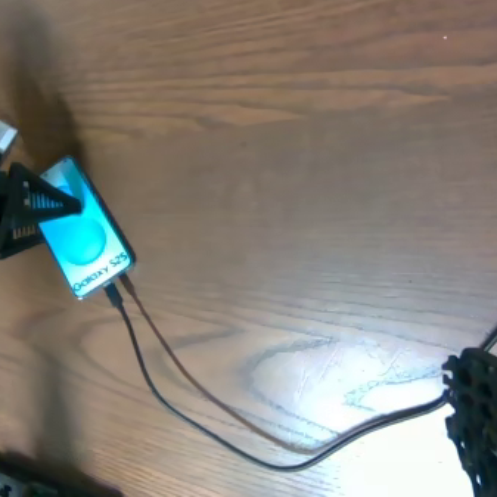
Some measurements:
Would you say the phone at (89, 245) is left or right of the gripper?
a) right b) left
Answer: b
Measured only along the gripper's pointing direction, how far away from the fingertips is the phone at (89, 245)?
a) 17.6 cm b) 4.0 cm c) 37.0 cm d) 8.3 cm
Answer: c
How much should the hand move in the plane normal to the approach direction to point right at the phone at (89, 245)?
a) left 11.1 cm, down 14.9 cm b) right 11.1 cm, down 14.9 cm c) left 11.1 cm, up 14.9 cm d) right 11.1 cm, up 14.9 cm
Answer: a
